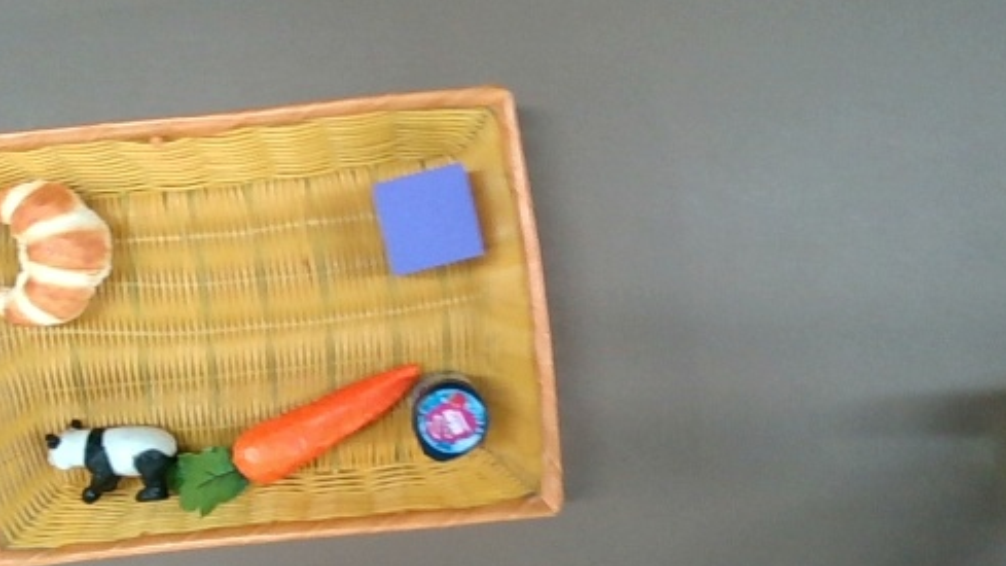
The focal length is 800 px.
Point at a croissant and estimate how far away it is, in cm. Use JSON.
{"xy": [64, 241], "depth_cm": 52.1}
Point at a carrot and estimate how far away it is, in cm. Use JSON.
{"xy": [293, 439], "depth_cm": 54.9}
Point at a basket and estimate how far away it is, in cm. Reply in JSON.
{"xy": [252, 299], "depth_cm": 57.5}
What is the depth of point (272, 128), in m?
0.52
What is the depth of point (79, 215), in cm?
53.0
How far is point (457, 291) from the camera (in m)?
0.57
